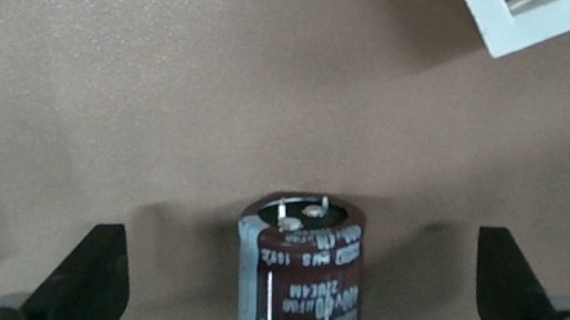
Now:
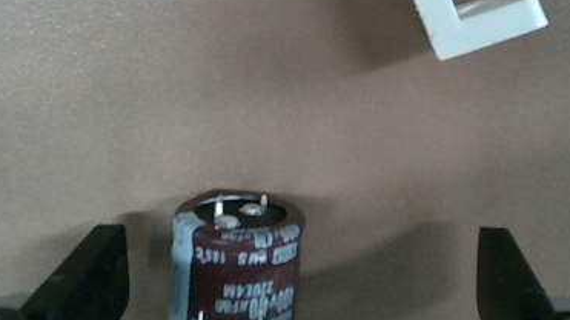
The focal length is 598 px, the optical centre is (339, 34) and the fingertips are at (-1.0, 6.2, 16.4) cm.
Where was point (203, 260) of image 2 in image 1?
[269, 262]
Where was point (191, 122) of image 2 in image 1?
[251, 127]
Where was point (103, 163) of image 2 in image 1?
[171, 170]
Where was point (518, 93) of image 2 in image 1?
out of view
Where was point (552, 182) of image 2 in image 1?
out of view
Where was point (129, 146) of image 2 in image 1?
[194, 153]
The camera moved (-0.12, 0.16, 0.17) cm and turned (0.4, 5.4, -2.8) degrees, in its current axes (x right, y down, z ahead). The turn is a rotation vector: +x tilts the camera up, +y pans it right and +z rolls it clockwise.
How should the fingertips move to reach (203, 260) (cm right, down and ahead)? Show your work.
Match in image 1: (269, 262)
Lens distortion: small
With the camera's turn undone = (269, 262) rotated by (-0.4, -5.4, 2.8) degrees = (199, 265)
Disparity in y = 265 - 260 = 5 px, too small to triangulate
Depth by eye ≈ 12.6 cm
Right of the camera = (x - centre x) * depth / focal length = (203 - 339) * 12.6 / 598 = -2.9 cm
Down from the camera = (y - centre y) * depth / focal length = (260 - 34) * 12.6 / 598 = 4.8 cm
From the fingertips = (right, down, depth) - fingertips = (-2.9, 4.8, 12.6) - (-1.0, 6.2, 16.4) = (-1.9, -1.4, -3.8) cm
Would closing now pinch that exact spot? maybe
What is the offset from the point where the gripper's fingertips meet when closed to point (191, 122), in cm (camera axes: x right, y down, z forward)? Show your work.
Match in image 1: (251, 127)
Lens distortion: small
With the camera's turn undone = (251, 127) rotated by (-0.4, -5.4, 2.8) degrees = (188, 127)
Disparity in y = 127 - 122 = 5 px, too small to triangulate
Depth by eye ≈ 15.2 cm
Right of the camera = (x - centre x) * depth / focal length = (191 - 339) * 15.2 / 598 = -3.8 cm
Down from the camera = (y - centre y) * depth / focal length = (122 - 34) * 15.2 / 598 = 2.2 cm
From the fingertips = (right, down, depth) - fingertips = (-3.8, 2.2, 15.2) - (-1.0, 6.2, 16.4) = (-2.8, -4.0, -1.2) cm
Would closing now pinch that exact spot? no
